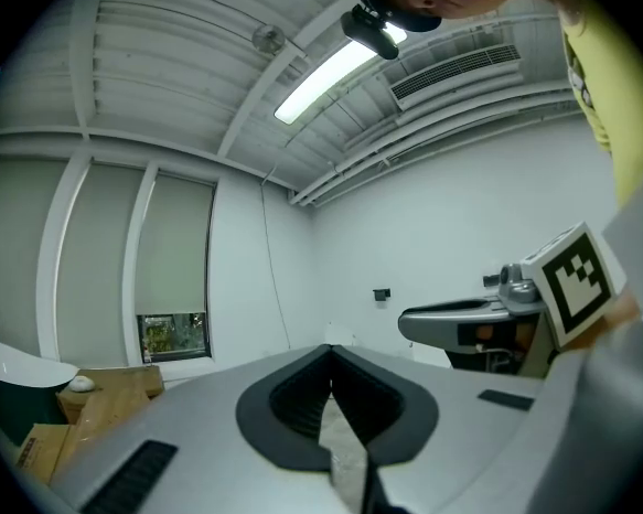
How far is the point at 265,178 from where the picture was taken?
211.1cm

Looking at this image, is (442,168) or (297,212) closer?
(442,168)

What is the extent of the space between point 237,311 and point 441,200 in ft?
8.185

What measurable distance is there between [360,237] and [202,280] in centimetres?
192.4

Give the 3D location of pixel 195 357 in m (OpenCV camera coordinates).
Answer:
(-1.373, 1.078, 1.383)

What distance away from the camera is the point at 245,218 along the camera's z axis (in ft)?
6.454

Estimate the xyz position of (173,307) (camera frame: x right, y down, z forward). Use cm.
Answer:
(-145.7, 47.7, 128.9)

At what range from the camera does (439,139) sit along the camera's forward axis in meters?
1.428

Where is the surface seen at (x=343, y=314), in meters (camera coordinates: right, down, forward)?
(0.298, 0.785, 2.162)

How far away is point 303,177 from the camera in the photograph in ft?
8.131

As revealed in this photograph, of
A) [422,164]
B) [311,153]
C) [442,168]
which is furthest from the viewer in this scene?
[311,153]

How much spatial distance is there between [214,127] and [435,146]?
2427 millimetres

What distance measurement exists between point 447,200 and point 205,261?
104.50 inches

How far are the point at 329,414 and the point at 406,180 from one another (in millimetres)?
2576

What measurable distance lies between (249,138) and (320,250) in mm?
1787

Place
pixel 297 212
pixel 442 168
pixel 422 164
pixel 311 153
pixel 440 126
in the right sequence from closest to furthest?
pixel 440 126 < pixel 442 168 < pixel 422 164 < pixel 311 153 < pixel 297 212

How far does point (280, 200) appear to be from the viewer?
94.71 inches

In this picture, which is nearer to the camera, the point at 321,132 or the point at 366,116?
the point at 366,116

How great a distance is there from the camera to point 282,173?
2258 millimetres

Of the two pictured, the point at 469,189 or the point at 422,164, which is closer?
the point at 469,189

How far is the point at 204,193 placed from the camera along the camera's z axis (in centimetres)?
175.4

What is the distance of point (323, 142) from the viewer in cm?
185.6

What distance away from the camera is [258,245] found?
202.6 cm
